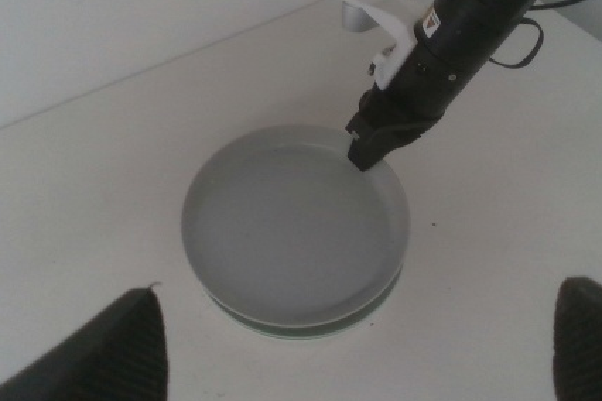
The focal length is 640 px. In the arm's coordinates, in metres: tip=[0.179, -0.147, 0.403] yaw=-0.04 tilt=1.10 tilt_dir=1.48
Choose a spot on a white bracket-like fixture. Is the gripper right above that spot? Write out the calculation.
White bracket-like fixture: pixel (379, 10)
Spot straight below the gripper: below the image
Offset right in the image ≈ 0.045 m
Offset up in the image ≈ 0.335 m
Image right, in the arm's axes = (cos(yaw), sin(yaw)) = (cos(-0.04), sin(-0.04)) = (0.999, -0.040)
Image up, in the arm's axes = (-sin(yaw), cos(yaw)) = (0.040, 0.999)
Move = offset right * image right + offset up * image up = 0.045 * (0.999, -0.040) + 0.335 * (0.040, 0.999) = (0.058, 0.333) m
Target = tip + move = (0.179, -0.147) + (0.058, 0.333) = (0.237, 0.186) m
Distance to move = sqrt(0.058^2 + 0.333^2) = 0.338 m
Lined up (within 0.02 m)? 0.338 >= 0.02, so no
